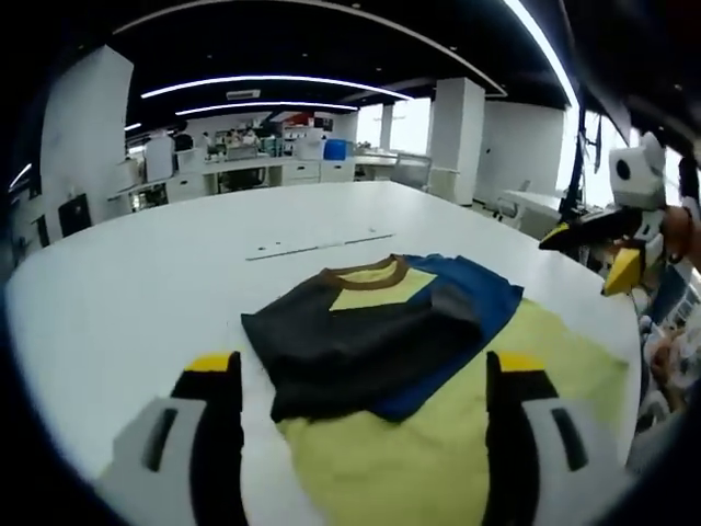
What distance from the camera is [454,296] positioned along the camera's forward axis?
0.928 feet

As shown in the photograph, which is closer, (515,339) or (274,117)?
(515,339)

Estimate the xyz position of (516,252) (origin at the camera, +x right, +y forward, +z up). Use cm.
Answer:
(37.2, 46.4, 1.5)

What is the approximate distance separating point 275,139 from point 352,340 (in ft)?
19.247

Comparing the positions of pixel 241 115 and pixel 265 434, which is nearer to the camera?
pixel 265 434

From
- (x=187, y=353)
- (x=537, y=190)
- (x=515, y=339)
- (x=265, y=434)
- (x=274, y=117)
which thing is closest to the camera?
(x=265, y=434)

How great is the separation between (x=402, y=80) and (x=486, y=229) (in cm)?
537.9

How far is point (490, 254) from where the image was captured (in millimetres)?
438

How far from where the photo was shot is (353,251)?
407mm

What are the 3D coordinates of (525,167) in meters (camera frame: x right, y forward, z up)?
(3.346, 3.565, 1.864)

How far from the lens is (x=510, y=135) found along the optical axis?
11.898ft

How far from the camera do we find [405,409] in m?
0.151

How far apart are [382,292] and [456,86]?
4836 millimetres

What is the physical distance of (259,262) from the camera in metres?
0.348

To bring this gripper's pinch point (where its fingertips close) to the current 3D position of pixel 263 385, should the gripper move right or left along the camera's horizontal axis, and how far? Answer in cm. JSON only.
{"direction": "left", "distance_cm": 8.1}

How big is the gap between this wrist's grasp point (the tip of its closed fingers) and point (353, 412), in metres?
0.074

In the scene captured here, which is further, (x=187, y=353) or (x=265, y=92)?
(x=265, y=92)

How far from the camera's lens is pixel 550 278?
359 mm

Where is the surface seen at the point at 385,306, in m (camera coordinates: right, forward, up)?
(0.029, 0.271, -0.057)

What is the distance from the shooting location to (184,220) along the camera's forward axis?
0.510 meters

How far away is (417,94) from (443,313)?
21.122 feet

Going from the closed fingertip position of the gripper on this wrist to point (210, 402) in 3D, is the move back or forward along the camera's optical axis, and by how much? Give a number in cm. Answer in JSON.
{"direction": "back", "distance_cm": 6.6}

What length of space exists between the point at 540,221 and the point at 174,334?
2.636 m

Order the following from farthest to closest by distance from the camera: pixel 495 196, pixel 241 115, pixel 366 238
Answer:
1. pixel 241 115
2. pixel 495 196
3. pixel 366 238

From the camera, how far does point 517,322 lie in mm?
249

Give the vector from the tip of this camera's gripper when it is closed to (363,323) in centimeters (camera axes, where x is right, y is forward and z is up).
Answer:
(0.5, 11.7, -1.9)

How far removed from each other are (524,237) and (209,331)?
77.5 cm
